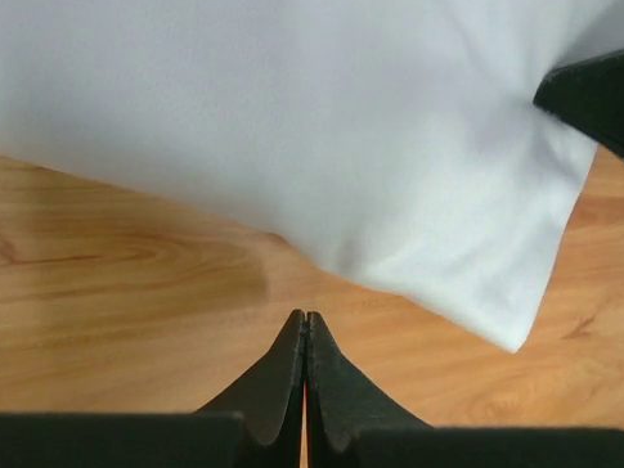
1. What is the depth value of the point at (613, 71)? Report lengths in meters.
about 0.163 m
2. How far is the point at (138, 399) from where the picture was taken? Report lengths in meters.
about 0.151 m
3. Which of the two, the point at (477, 125) or the point at (48, 257), is further from the camera?
the point at (477, 125)
4. Let me check the distance from the point at (591, 77) to the point at (477, 125). Report lengths in meters.
about 0.039 m
5. What distance separates the point at (489, 274) from the camera? Report lengths in meters.
about 0.194 m
6. Roughly how far is the point at (613, 71) from the point at (138, 399) in the actual scene? Report lengths in meters.
about 0.183 m
7. Calculate the distance from the point at (418, 50) to the point at (489, 274). Report lengths in meters.
about 0.090 m
8. Would the point at (591, 77) be more than 0.36 m from the camera in this shot?
no
